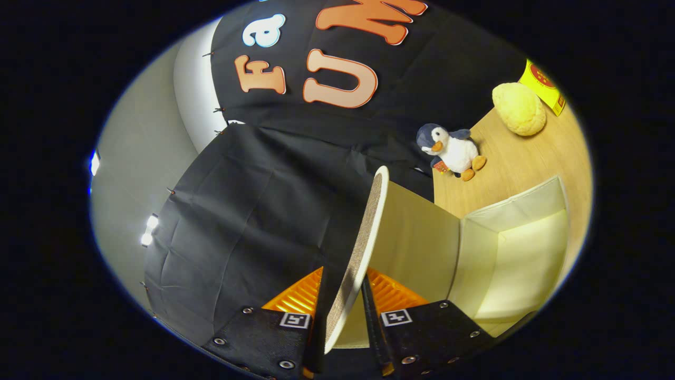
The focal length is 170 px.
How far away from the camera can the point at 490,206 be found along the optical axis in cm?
18.6

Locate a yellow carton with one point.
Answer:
[546,87]

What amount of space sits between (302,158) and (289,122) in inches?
10.01

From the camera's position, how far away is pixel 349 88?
55.2 cm

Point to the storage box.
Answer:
[519, 248]

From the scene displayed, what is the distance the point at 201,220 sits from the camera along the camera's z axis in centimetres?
66.9

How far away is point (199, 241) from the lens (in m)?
0.621

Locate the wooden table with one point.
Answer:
[522, 158]

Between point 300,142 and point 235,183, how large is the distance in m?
0.430

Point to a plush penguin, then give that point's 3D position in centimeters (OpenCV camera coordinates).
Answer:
[451, 150], at (30.3, -14.8, 40.0)

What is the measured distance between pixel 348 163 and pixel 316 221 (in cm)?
37.4

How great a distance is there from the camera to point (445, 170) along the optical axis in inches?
18.69

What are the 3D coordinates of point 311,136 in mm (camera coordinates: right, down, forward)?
(-178, -392, 921)

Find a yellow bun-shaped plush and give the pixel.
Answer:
(519, 108)

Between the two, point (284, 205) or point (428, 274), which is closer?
point (428, 274)

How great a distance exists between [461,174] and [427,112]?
32.9 centimetres

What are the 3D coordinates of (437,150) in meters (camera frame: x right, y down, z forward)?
(0.257, -0.144, 0.405)

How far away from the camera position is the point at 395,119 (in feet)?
2.154

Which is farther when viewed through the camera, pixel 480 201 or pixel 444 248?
pixel 480 201

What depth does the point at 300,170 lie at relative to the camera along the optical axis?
0.850m

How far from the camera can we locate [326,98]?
63.1 centimetres

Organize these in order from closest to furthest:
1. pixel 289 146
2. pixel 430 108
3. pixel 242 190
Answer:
pixel 430 108 → pixel 242 190 → pixel 289 146
